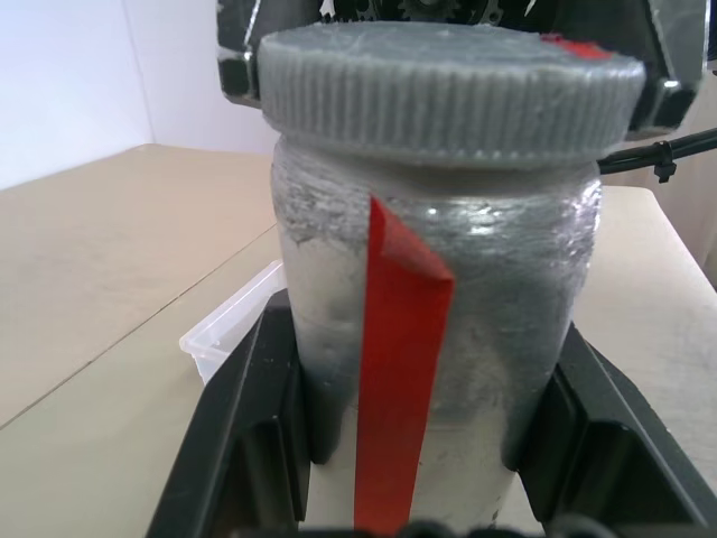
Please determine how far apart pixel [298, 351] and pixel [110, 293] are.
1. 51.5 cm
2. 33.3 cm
2. 33.3 cm

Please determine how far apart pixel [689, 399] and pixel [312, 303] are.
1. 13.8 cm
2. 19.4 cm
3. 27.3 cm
3. 27.3 cm

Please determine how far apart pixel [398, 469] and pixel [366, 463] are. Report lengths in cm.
0.5 cm

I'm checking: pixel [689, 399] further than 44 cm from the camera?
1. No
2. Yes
1. No

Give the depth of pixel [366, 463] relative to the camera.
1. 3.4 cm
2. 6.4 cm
2. 6.4 cm

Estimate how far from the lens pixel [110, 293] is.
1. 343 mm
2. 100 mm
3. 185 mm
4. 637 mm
1. 343 mm

